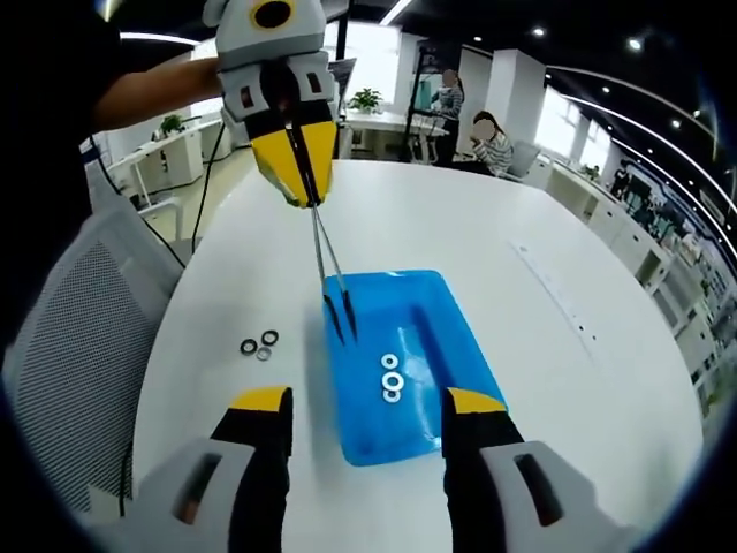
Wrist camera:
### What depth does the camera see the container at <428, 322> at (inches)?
Its depth is about 10.2 inches.

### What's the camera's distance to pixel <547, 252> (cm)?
Somewhere near 42.9 centimetres.

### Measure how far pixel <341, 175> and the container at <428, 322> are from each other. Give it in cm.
It's about 48.0 centimetres.

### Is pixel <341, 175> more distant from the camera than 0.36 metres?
Yes.

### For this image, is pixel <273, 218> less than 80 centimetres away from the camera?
Yes.

